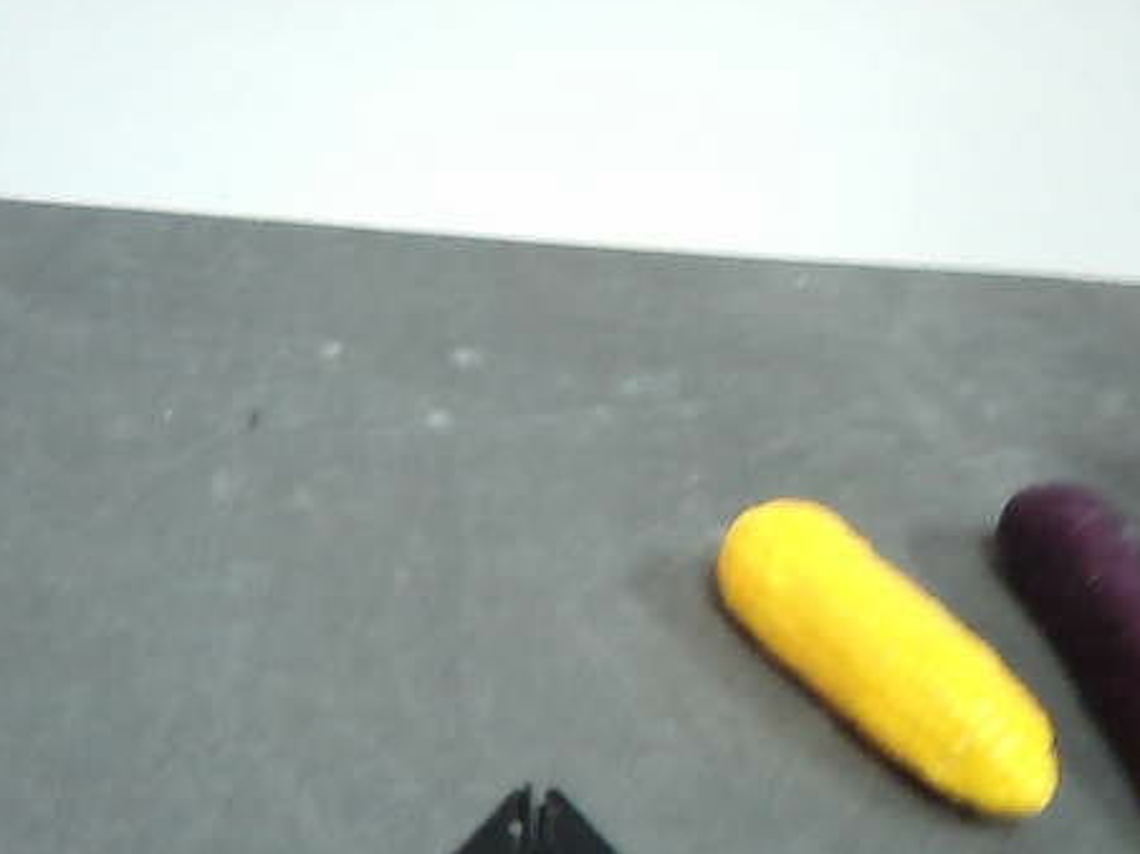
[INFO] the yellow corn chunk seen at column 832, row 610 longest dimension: 13 centimetres
